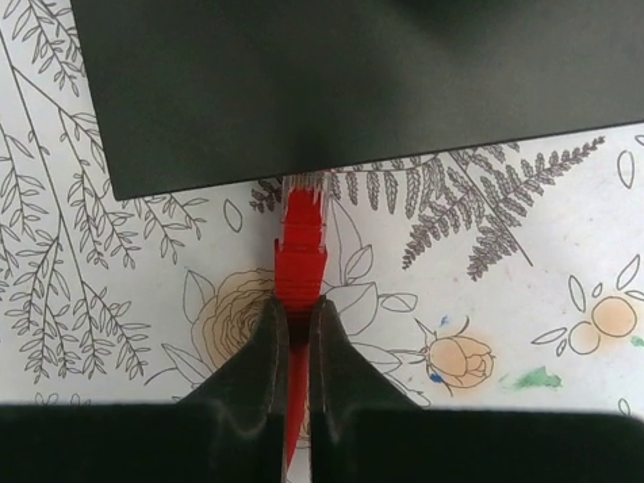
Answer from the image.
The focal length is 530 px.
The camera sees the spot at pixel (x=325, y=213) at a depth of 5.7 in.
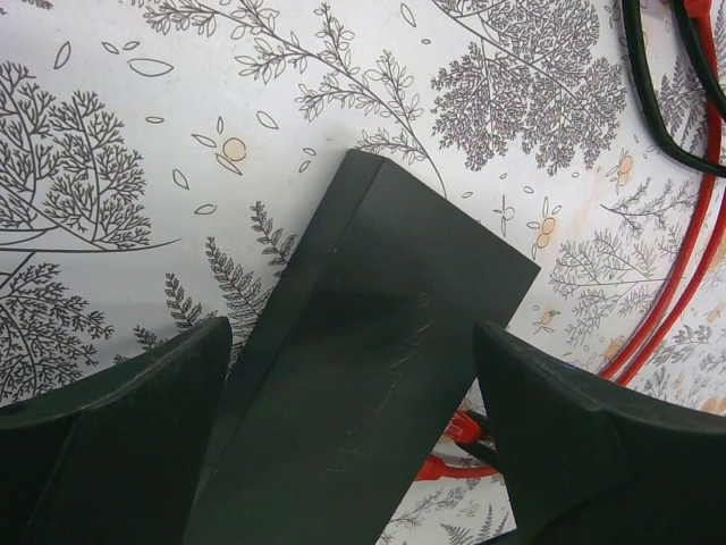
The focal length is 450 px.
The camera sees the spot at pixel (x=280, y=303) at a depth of 6.3 in.
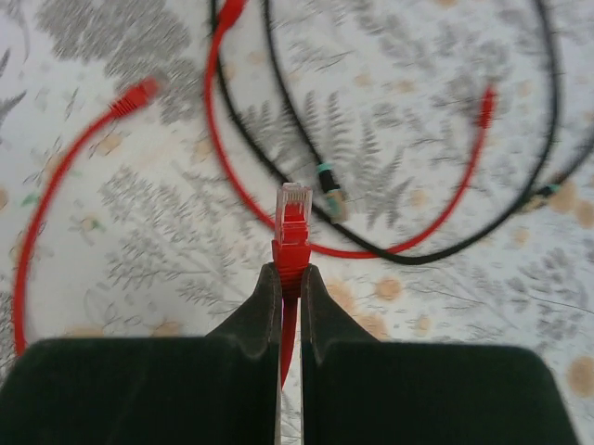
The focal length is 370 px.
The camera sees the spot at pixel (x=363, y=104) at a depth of 11.8 in.
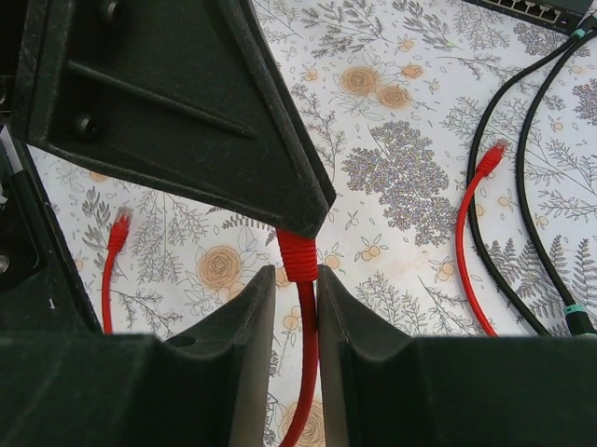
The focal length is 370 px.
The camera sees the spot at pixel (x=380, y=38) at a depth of 15.8 in.
